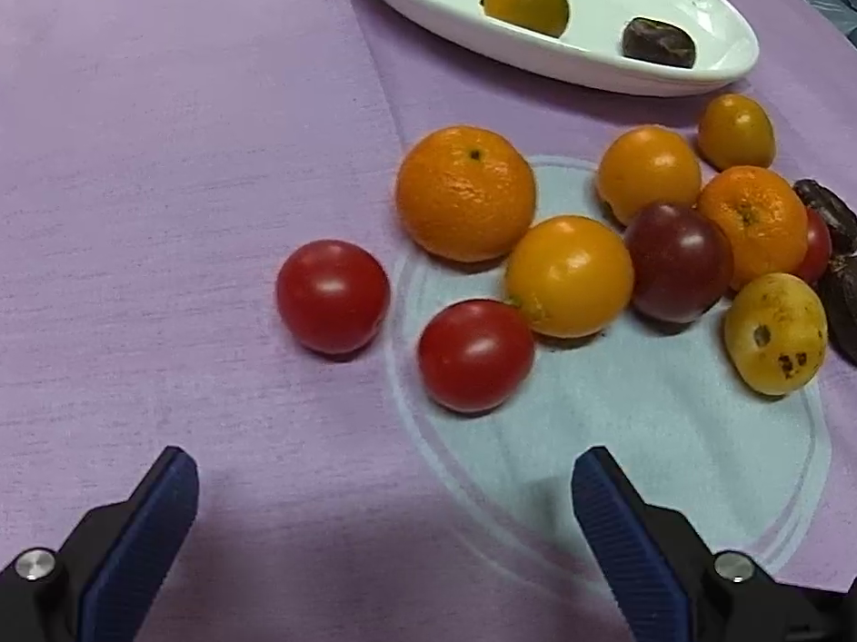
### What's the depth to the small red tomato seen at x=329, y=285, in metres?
Close to 0.140 m.

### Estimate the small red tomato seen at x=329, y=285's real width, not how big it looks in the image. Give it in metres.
Probably around 0.030 m.

